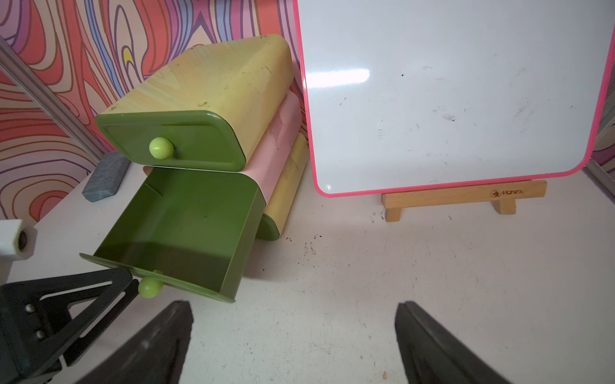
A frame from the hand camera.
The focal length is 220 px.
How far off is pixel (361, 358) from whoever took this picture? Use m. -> approx. 0.24 meters
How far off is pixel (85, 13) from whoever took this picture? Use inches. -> approx. 17 inches
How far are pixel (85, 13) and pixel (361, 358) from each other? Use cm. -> approx. 75 centimeters
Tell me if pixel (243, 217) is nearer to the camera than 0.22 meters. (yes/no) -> no
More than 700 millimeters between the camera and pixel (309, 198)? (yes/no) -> no
